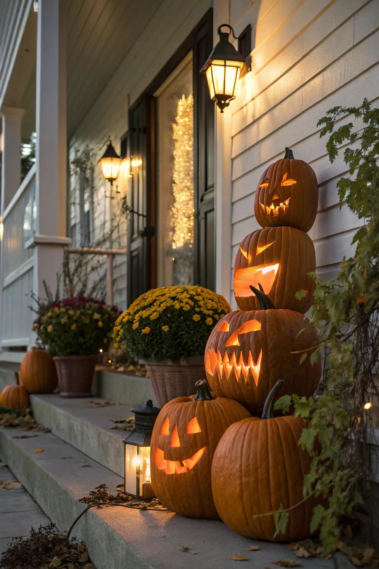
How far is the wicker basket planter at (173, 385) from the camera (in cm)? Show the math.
Edges: (148, 376), (205, 376)
True size ~ 30.0 cm
Size in the image = 205 - 148 = 57 px
Focal length ~ 600 px
Distance = focal length * true size / size in the image = 600 * 30.0 / 57 = 315.8 cm
